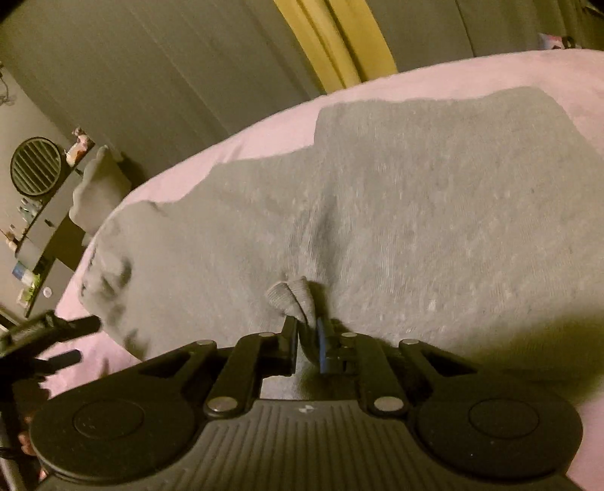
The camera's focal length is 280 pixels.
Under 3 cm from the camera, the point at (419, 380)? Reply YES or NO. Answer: NO.
